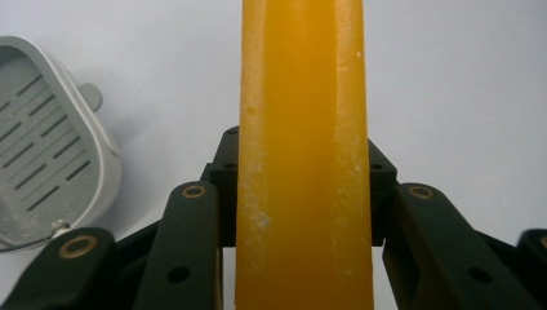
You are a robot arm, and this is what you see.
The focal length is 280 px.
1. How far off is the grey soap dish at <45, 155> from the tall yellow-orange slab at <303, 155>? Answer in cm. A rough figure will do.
18 centimeters
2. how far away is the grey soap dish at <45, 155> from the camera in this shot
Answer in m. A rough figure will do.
0.17 meters
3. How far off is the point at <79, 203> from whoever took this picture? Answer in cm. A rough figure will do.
16 centimeters
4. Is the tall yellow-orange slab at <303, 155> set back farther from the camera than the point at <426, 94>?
No
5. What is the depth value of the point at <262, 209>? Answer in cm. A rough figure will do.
7 centimeters
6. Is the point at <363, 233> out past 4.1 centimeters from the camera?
Yes
